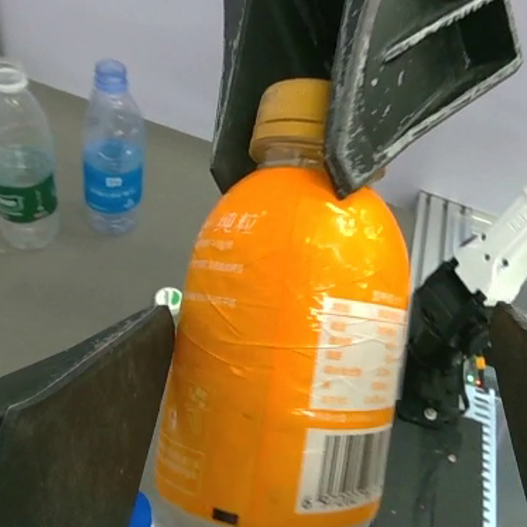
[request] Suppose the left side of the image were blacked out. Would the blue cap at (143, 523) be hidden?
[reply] yes
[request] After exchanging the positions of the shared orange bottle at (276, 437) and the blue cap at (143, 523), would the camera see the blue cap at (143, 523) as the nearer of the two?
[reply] yes
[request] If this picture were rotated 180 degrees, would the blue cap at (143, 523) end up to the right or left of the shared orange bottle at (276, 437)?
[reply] right
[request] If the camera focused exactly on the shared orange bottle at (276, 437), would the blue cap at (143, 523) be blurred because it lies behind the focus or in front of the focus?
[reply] behind the focus
